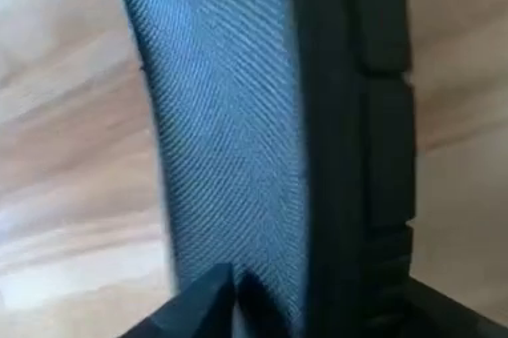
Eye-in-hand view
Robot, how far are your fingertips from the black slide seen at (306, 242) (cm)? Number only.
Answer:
3.1
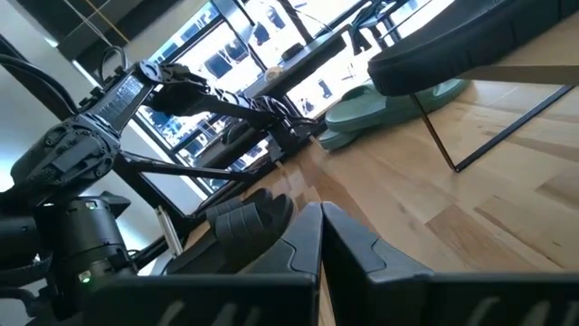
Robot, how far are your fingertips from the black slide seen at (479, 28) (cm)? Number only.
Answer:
14.9
